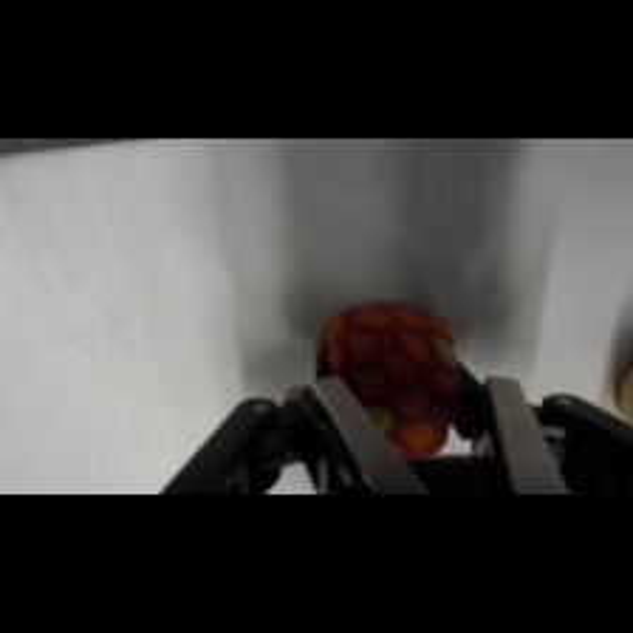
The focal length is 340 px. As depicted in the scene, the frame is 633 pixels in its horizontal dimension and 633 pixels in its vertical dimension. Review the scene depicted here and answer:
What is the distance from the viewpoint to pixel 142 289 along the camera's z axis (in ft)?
0.542

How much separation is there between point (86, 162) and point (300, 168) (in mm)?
93

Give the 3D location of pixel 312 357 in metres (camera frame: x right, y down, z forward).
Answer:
(-0.003, 0.019, 0.174)

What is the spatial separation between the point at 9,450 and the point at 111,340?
0.105m

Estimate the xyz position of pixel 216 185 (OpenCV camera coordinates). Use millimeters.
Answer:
(-44, -59, 148)

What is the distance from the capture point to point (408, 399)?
12.0 cm

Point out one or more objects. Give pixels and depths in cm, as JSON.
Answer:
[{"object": "red ball", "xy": [388, 371], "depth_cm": 12.2}]

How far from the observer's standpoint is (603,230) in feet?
0.485

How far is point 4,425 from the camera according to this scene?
0.196m

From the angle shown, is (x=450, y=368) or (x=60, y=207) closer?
(x=450, y=368)

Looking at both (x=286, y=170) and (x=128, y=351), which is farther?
(x=128, y=351)

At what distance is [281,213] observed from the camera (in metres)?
0.151

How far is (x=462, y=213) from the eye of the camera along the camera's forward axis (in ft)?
0.485

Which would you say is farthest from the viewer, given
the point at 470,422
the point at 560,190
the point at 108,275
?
the point at 108,275

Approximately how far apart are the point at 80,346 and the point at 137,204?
81 millimetres

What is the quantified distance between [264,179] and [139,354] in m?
0.109

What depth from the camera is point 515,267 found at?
155 millimetres

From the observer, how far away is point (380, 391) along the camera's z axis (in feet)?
0.396
